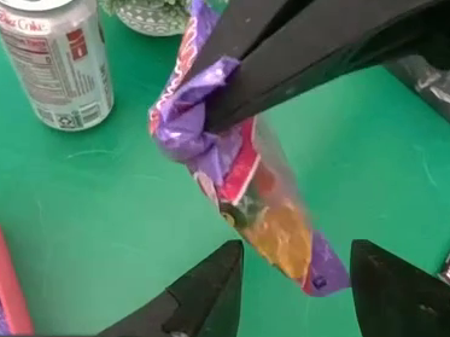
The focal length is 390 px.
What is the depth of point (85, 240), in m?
0.29
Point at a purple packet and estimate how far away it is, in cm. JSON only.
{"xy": [249, 179], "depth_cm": 9.1}
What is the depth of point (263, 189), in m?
0.10
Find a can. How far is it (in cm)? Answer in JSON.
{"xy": [52, 46], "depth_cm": 24.1}
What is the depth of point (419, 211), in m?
0.36
